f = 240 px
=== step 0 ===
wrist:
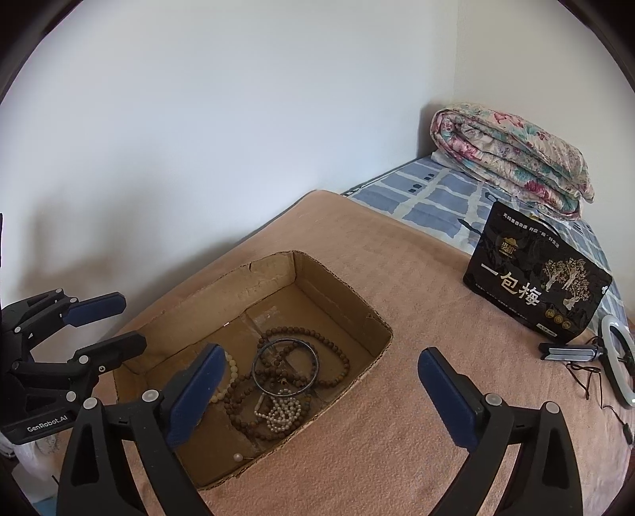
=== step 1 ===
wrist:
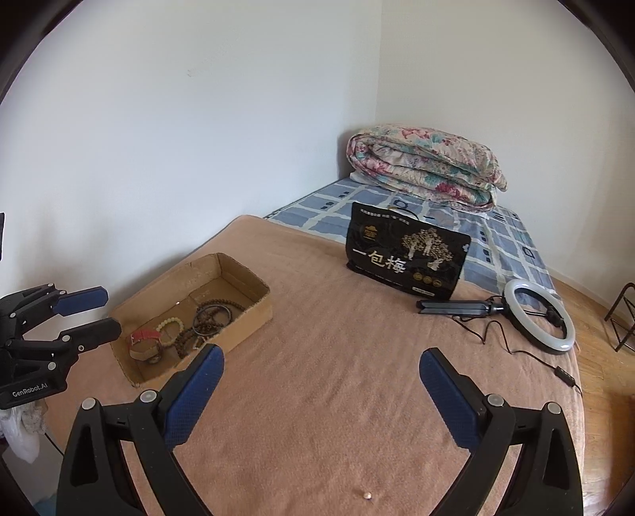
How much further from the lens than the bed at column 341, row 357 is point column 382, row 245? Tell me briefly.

by 10.8 cm

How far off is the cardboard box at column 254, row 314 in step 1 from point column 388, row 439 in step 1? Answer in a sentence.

My estimate is 25.8 cm.

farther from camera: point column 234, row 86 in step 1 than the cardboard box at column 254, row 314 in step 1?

yep

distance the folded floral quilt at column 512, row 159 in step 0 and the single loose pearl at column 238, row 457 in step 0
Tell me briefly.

Close to 109.8 cm.

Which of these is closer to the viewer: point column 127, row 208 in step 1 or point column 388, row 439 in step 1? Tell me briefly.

Should be point column 388, row 439 in step 1.

